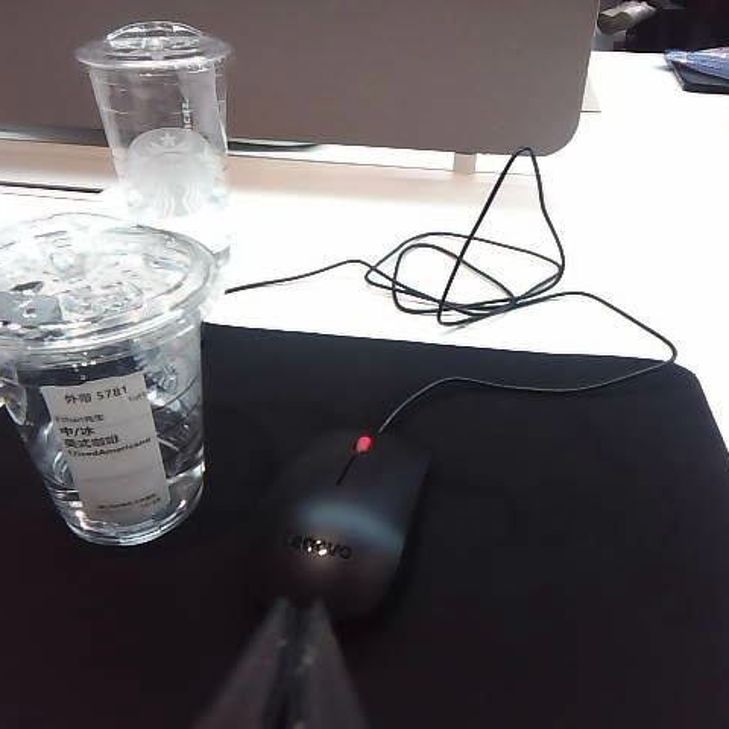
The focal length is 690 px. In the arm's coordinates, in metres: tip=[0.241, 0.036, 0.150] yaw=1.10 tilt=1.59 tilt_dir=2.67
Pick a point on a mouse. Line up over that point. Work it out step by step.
Mouse: pixel (339, 504)
Spot straight below the gripper: below the picture
Gap right in the picture ~ -0.002 m
Gap up in the picture ~ 0.132 m
Picture right, in the arm's axes = (cos(yaw), sin(yaw)) = (cos(1.10), sin(1.10)) = (0.454, 0.891)
Picture up, in the arm's axes = (-sin(yaw), cos(yaw)) = (-0.891, 0.454)
Move = gap right * picture right + gap up * picture up = -0.002 * (0.454, 0.891) + 0.132 * (-0.891, 0.454) = (-0.119, 0.058) m
New position = tip + move = (0.241, 0.036) + (-0.119, 0.058) = (0.122, 0.094) m
Length of the move = sqrt((-0.119)**2 + 0.058**2) = 0.132 m
Lined up to begin with (within 0.02 m)? 0.132 >= 0.02, so no
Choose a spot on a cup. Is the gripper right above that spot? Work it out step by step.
Cup: pixel (79, 310)
Spot straight below the gripper: below the picture
Gap right in the picture ~ -0.087 m
Gap up in the picture ~ 0.138 m
Picture right, in the arm's axes = (cos(yaw), sin(yaw)) = (cos(1.10), sin(1.10)) = (0.454, 0.891)
Picture up, in the arm's axes = (-sin(yaw), cos(yaw)) = (-0.891, 0.454)
Move = gap right * picture right + gap up * picture up = -0.087 * (0.454, 0.891) + 0.138 * (-0.891, 0.454) = (-0.162, -0.015) m
New position = tip + move = (0.241, 0.036) + (-0.162, -0.015) = (0.079, 0.021) m
Length of the move = sqrt((-0.162)**2 + (-0.015)**2) = 0.163 m
Lined up (within 0.02 m)? 0.163 >= 0.02, so no
